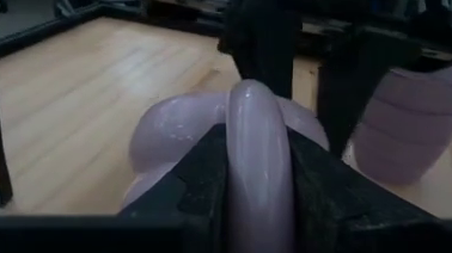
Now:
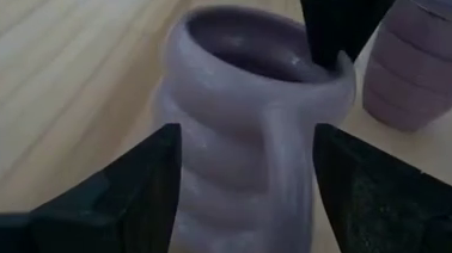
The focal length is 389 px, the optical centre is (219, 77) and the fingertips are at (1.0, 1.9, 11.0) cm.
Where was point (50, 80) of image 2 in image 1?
[86, 137]
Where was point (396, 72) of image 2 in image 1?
[386, 131]
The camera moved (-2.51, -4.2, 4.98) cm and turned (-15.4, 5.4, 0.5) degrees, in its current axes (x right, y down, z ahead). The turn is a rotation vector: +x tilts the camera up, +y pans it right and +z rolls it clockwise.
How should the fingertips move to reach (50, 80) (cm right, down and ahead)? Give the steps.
Match in image 1: (86, 137)
Lens distortion: small
Without the rotation = (86, 137) rotated by (15.4, -5.4, -0.5) degrees = (44, 33)
Parallax in y = 33 - 80 = -47 px
Pixels from centre = 33 - 77 = -44 px
Depth = (focal length * move down - pixels from centre * move ahead) / parallax = (389 * (-4.2) - (-44) * 4.98) / (-47) = (-1633.8 - (-219.12)) / (-47) = -1414.68 / (-47) = 30.1 cm
Right of the camera = (x - centre x) * depth / focal length = (50 - 219) * 30.1 / 389 = -13.1 cm
Down from the camera = (y - centre y) * depth / focal length = (80 - 77) * 30.1 / 389 = 0.2 cm
From the fingertips = (right, down, depth) - fingertips = (-13.1, 0.2, 30.1) - (1.0, 1.9, 11.0) = (-14.1, -1.7, 19.1) cm
Between the fingers? no
